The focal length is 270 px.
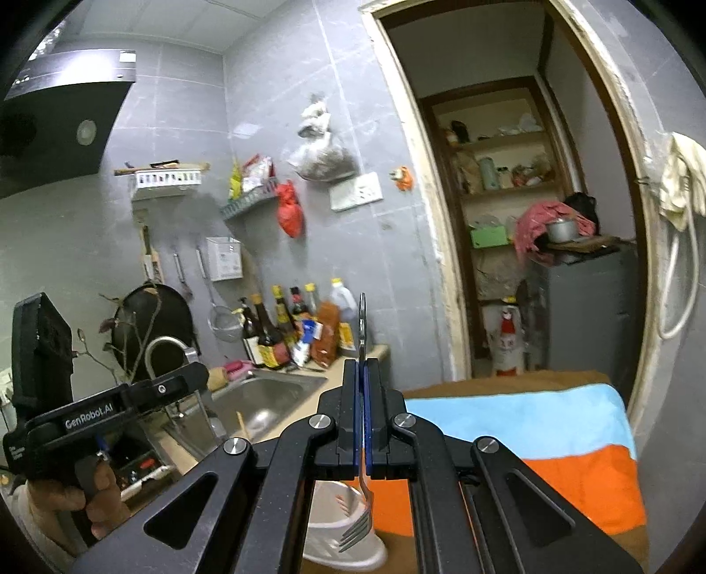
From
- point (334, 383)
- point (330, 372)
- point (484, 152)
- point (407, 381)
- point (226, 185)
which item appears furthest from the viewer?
point (484, 152)

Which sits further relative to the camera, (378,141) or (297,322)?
(297,322)

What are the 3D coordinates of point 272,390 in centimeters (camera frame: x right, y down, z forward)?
(-27.6, 31.0, 84.1)

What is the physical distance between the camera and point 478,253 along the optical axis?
6.125 ft

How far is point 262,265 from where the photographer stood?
107.0cm

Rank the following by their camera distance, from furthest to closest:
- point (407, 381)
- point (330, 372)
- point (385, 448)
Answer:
1. point (407, 381)
2. point (330, 372)
3. point (385, 448)

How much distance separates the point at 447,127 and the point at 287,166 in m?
1.494

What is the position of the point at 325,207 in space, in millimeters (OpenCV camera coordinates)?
(-98, -298, 865)

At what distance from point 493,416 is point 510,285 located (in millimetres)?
1642

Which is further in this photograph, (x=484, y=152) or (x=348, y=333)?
(x=484, y=152)

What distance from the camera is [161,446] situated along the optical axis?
1.615 feet

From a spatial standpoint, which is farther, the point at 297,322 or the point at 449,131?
the point at 449,131

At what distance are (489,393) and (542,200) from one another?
1.779 meters

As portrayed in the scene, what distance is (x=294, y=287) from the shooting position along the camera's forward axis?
0.965 metres

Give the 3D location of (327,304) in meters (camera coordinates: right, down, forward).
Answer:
(-0.087, 0.022, 0.866)

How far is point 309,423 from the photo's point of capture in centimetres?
7.7

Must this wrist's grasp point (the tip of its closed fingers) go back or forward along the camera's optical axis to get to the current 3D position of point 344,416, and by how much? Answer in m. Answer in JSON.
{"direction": "back", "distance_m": 0.047}

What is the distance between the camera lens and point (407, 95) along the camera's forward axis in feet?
2.097

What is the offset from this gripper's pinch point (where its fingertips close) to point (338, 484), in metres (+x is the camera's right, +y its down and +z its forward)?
(-0.019, 0.161, 0.108)

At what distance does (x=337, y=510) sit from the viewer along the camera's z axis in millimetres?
253

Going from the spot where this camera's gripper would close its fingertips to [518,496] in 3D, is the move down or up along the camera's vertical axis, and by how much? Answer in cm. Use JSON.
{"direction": "down", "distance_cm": 1.7}

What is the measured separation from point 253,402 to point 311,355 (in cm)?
27.5

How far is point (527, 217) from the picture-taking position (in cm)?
141.9

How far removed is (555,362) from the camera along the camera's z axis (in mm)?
937

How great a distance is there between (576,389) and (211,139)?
1444 millimetres

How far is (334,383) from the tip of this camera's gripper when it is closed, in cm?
62.2

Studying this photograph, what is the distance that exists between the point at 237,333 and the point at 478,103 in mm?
2190
